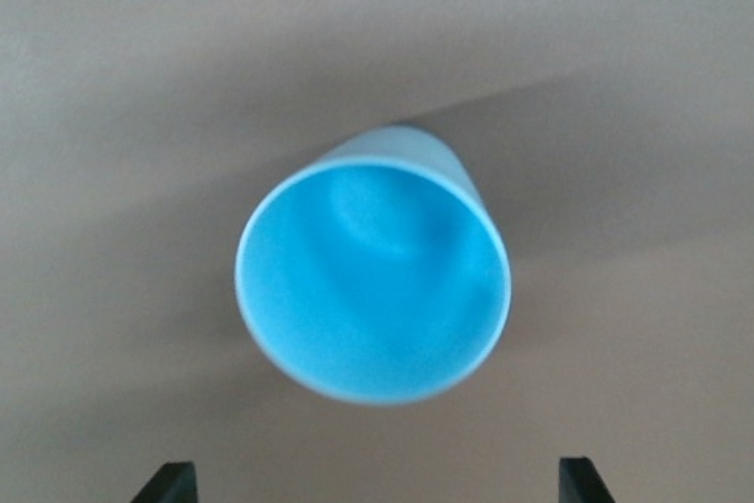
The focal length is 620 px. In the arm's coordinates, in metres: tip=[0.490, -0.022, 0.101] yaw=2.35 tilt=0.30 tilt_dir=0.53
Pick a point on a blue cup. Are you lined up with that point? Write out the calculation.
Blue cup: pixel (373, 284)
Spot straight below the gripper: (391, 405)
Offset right in the picture ≈ -0.012 m
Offset up in the picture ≈ 0.013 m
Picture right, in the arm's axes = (cos(yaw), sin(yaw)) = (cos(2.35), sin(2.35)) = (-0.703, 0.711)
Picture up, in the arm's axes = (-sin(yaw), cos(yaw)) = (-0.711, -0.703)
Move = offset right * picture right + offset up * picture up = -0.012 * (-0.703, 0.711) + 0.013 * (-0.711, -0.703) = (-0.001, -0.018) m
Target = tip + move = (0.490, -0.022) + (-0.001, -0.018) = (0.489, -0.040) m
Length of the move = sqrt((-0.001)^2 + (-0.018)^2) = 0.018 m
Lined up (within 0.02 m)? 0.018 < 0.02, so yes
